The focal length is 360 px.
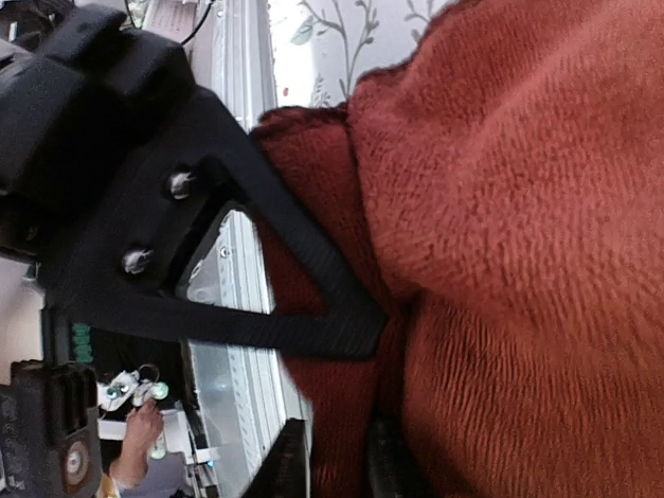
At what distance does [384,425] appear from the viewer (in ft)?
0.274

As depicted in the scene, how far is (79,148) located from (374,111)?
2.71 inches

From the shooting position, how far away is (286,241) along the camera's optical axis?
0.083 meters

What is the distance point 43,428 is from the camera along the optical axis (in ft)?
0.219

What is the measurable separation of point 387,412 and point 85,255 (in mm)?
81

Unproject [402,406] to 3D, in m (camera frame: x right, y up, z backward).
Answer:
(0.018, -0.039, -0.083)

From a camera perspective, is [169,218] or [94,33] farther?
[169,218]

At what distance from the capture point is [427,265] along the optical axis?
6.8 centimetres

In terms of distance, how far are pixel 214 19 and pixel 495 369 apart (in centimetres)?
50.5

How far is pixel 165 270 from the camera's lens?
82mm

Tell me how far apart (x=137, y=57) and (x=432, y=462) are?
0.380 ft

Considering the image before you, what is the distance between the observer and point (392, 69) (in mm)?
93

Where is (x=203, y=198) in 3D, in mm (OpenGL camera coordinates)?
(-33, 13, -89)

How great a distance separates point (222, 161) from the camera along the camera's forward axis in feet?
0.260

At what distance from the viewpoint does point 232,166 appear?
8.0 centimetres

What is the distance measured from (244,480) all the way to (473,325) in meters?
0.360

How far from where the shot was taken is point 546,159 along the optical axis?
4.9 centimetres

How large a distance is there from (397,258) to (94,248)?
65 millimetres

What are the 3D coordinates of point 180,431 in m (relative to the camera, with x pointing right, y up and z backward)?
(-0.404, -0.488, -0.822)

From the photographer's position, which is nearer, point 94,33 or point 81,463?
point 94,33
